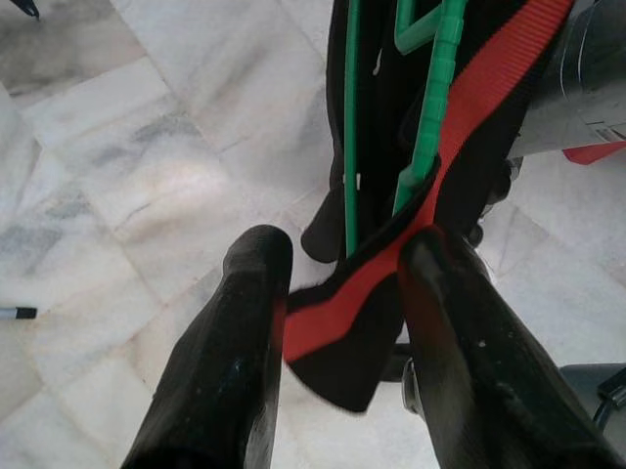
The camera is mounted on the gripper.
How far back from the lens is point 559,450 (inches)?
It's roughly 2.9 inches from the lens.

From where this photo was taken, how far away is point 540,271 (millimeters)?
790 millimeters.

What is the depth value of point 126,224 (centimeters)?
It's 81.7 centimeters away.

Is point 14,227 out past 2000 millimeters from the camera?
No.

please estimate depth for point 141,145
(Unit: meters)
About 0.847 meters.

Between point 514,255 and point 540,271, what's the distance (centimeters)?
About 6.0 centimeters.

